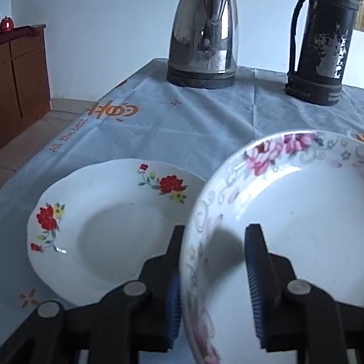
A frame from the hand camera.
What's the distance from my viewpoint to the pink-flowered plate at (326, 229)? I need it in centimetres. It's roughly 14.5 cm from the lens.
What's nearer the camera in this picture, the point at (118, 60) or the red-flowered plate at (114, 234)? The red-flowered plate at (114, 234), I think.
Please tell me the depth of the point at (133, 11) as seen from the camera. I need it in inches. Looks like 68.0 in.
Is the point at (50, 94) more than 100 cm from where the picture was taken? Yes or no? yes
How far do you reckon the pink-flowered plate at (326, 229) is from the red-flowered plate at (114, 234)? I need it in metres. I get 0.184 m.
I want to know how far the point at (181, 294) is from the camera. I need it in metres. Roughly 0.090 m from the viewpoint.
